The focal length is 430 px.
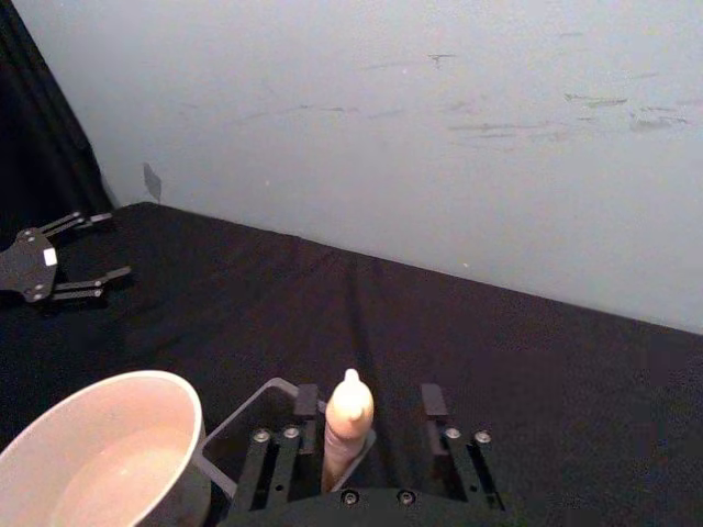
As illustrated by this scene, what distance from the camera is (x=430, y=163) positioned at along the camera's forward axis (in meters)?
0.418

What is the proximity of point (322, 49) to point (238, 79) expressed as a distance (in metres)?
0.142

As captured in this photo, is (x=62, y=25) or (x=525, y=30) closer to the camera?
(x=525, y=30)

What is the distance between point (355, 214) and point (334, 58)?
173mm

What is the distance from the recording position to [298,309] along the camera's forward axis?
1.502 ft

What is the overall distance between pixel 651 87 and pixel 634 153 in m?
0.046

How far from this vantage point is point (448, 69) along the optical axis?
361mm

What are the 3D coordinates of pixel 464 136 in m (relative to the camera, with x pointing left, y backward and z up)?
(-0.102, -0.383, 0.113)

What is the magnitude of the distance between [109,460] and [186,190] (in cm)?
51.8

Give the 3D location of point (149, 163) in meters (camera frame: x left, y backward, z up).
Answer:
(0.355, -0.766, 0.180)

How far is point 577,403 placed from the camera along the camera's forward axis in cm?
30.6

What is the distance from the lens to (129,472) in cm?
30.3

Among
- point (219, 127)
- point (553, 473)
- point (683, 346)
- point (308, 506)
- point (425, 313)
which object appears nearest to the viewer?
point (308, 506)

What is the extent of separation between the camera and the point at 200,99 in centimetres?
58.4

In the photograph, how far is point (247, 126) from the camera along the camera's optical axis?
555mm

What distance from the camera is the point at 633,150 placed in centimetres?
31.0

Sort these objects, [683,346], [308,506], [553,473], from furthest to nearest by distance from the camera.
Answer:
[683,346], [553,473], [308,506]

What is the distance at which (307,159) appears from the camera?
1.707 ft

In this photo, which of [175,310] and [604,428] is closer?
[604,428]

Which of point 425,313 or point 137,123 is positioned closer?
point 425,313

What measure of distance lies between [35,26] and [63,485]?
0.824 m

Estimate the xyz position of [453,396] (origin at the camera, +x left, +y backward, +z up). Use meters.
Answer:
(-0.079, -0.330, -0.102)

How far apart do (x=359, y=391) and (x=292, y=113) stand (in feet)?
1.362
